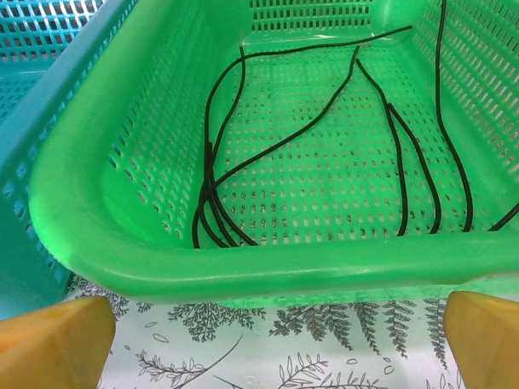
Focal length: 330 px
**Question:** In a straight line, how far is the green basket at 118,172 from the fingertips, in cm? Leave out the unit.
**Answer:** 9.6

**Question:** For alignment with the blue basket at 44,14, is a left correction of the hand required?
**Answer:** yes

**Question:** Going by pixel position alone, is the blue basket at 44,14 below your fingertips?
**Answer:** no

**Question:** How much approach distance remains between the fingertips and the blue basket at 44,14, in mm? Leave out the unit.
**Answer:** 306

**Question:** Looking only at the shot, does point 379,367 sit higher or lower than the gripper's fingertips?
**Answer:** lower

